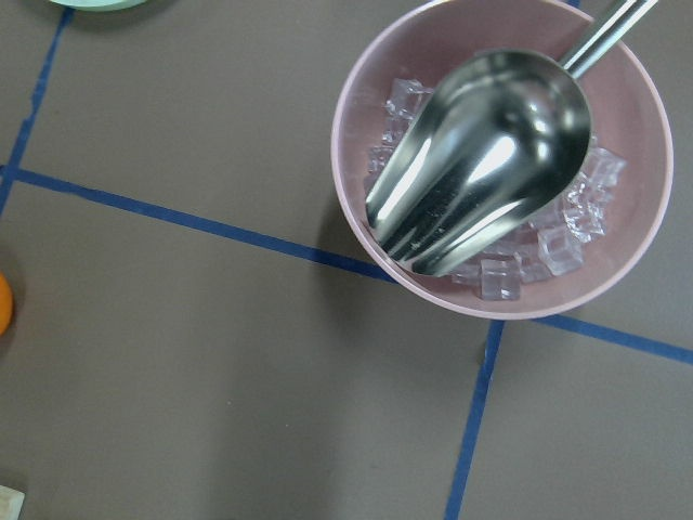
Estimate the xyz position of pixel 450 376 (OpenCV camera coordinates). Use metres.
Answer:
(0.078, 0.089, 0.377)

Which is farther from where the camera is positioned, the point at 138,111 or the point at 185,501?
the point at 138,111

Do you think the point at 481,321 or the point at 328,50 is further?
the point at 328,50

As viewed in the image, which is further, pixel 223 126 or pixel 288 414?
pixel 223 126

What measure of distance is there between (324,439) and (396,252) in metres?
0.155

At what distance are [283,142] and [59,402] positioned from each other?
10.42 inches

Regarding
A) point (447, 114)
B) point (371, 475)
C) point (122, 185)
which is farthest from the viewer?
point (122, 185)

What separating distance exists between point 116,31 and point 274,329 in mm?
281

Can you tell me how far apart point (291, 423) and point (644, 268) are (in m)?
0.293

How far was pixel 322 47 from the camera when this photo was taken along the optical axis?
40.9cm

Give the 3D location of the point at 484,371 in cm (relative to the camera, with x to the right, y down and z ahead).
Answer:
(10.3, 8.5, 37.6)

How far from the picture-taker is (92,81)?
411mm

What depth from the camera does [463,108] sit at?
310 mm

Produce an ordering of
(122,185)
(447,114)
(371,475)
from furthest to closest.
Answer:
1. (122,185)
2. (371,475)
3. (447,114)

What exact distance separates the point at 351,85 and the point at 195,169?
0.521 feet

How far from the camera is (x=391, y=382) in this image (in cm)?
37.7

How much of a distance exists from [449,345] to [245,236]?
17.9cm

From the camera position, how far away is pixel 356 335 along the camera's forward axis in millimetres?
382

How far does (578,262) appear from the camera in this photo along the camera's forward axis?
32.9 cm

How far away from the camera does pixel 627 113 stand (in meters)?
0.327

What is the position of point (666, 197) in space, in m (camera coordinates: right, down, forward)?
(0.186, -0.035, 0.292)

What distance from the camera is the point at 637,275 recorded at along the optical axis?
1.252 ft

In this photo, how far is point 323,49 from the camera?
40.9 cm
